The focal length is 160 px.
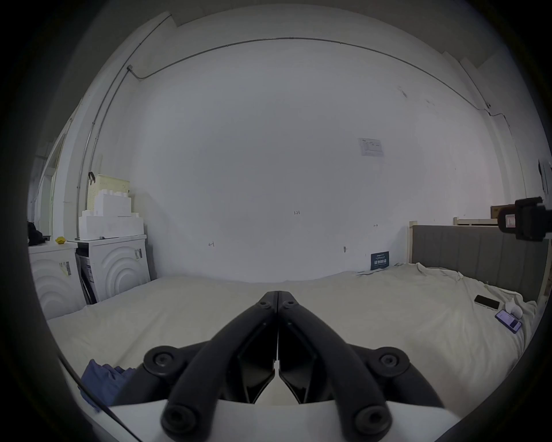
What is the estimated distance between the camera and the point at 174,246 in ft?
3.826

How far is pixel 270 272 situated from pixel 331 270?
1.443 feet

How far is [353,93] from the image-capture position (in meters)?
1.097

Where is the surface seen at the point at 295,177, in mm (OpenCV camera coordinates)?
(132, -308, 1123)

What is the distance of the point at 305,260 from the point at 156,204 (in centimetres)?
133.2

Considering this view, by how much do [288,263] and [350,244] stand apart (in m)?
0.465

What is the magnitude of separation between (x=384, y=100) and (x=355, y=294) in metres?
1.739

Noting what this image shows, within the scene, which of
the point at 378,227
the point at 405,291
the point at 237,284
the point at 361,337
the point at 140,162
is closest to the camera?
the point at 361,337

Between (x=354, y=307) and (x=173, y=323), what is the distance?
29.56 inches

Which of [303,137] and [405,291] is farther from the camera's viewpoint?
[303,137]

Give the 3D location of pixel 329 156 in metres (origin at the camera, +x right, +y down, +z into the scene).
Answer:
(0.392, -0.487, 1.113)

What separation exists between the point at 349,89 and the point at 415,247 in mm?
1490

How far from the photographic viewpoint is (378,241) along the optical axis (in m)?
1.090

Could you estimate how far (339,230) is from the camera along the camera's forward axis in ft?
3.627

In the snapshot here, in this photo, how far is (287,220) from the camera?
1.122 meters

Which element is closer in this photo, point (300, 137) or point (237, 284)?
point (237, 284)

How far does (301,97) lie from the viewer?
111.8 cm

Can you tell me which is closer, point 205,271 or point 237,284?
point 237,284

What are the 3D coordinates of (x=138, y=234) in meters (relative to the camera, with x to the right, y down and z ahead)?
(-1.135, 0.106, 1.022)

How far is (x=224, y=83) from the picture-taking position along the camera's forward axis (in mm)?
1155

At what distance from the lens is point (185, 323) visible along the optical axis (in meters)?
0.502

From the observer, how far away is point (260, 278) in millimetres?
1122

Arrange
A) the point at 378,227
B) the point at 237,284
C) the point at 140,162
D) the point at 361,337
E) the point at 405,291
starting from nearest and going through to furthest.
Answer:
the point at 361,337 < the point at 405,291 < the point at 237,284 < the point at 378,227 < the point at 140,162
